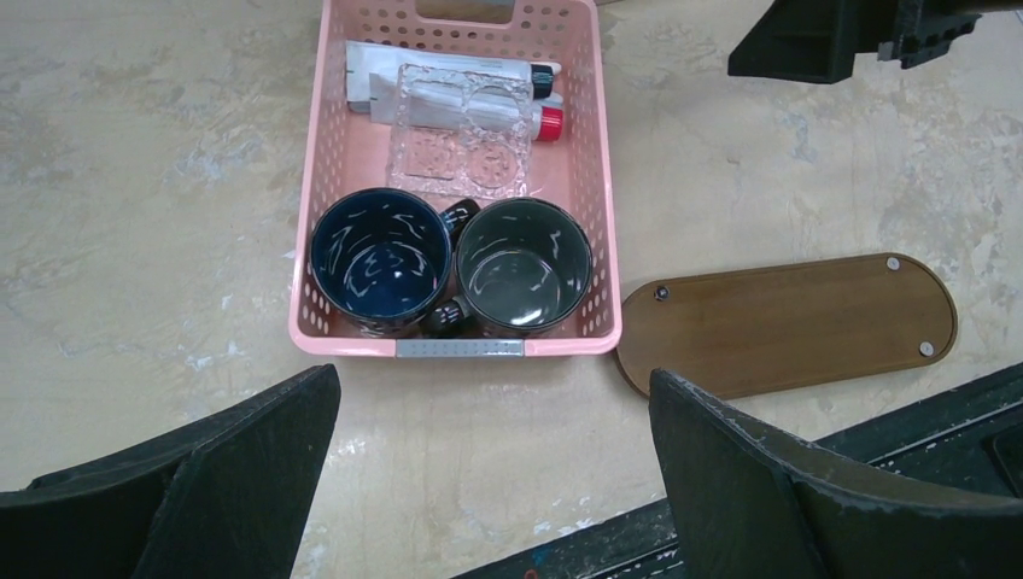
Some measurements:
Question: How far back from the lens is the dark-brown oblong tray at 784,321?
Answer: Roughly 16.6 in from the viewpoint.

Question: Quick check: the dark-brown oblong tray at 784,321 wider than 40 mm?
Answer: Yes.

